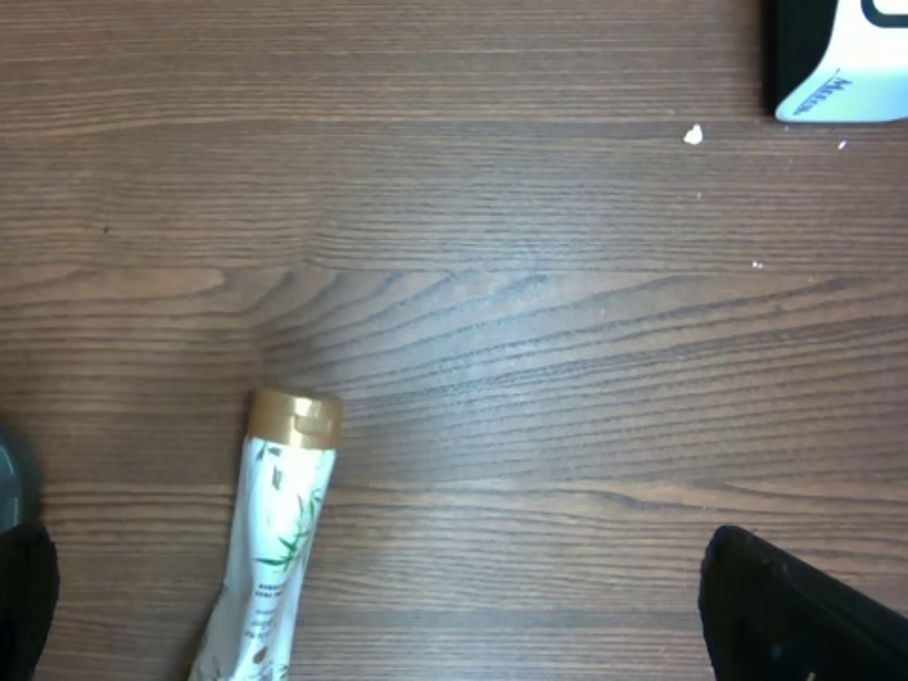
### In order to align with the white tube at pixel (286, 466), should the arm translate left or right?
Left

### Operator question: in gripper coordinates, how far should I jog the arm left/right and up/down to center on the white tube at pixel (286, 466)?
4.2 cm left; 11.4 cm down

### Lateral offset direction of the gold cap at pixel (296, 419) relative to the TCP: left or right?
Left

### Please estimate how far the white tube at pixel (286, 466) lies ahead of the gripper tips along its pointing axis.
Approximately 17.2 cm

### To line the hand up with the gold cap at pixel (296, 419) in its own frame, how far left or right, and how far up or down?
3.7 cm left; 9.4 cm down

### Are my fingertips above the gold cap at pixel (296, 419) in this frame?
No

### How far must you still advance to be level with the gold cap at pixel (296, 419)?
Approximately 18.4 cm

